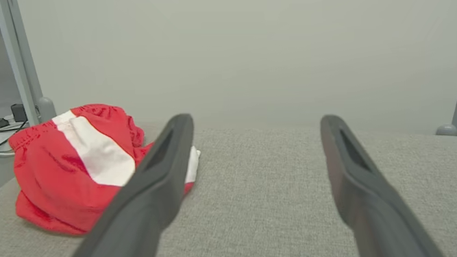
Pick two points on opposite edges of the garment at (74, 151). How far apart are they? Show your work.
Actual size ≈ 13.5 cm
Edge pixels: (23, 218), (110, 105)
Size in pixels = √((110 − 23)² + (218 − 105)²) = 143 px
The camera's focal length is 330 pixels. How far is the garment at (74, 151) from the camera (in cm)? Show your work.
Depth = focal length × actual size / size in pixels = 330 × 13.5 / 143 = 31.2 cm
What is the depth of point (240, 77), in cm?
73.3
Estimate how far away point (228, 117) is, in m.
0.781
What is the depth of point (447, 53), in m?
0.638
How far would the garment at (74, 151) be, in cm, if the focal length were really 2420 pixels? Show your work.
Depth = focal length × actual size / size in pixels = 2420 × 13.5 / 143 = 228.5 cm
